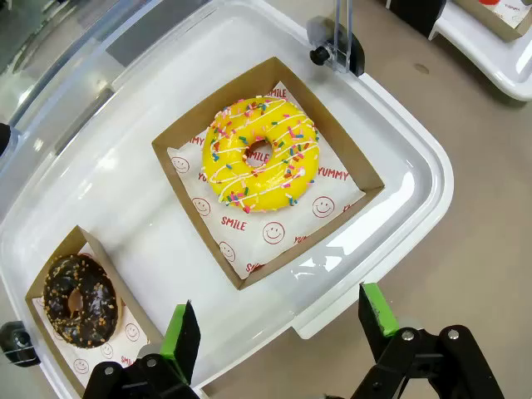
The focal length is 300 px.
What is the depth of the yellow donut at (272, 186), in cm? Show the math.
Physical size ≈ 8.7 cm
Opposite edges: (203, 154), (317, 154)
Apparent size = 317 − 203 = 114 px
Distance from the camera = focal length × physical size / apparent size = 300 × 8.7 / 114 = 22.9 cm
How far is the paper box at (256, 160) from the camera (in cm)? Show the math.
Physical size ≈ 14.5 cm
Opposite edges: (210, 95), (315, 243)
Apparent size = √((315 − 210)² + (243 − 95)²) = 181 px
Distance from the camera = focal length × physical size / apparent size = 300 × 14.5 / 181 = 24.0 cm
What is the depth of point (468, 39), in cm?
21.9
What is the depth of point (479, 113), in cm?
23.1
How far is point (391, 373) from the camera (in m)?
0.073
